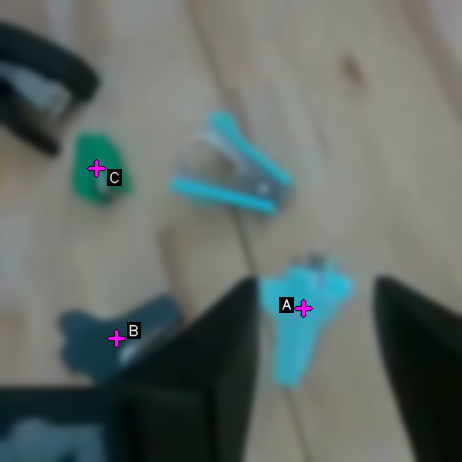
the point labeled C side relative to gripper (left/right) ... left
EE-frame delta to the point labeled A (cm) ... 0.4 left, 2.8 down, 4.4 forward
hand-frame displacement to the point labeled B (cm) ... 8.2 left, 4.8 down, 5.3 forward
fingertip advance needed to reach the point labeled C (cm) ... 12.9
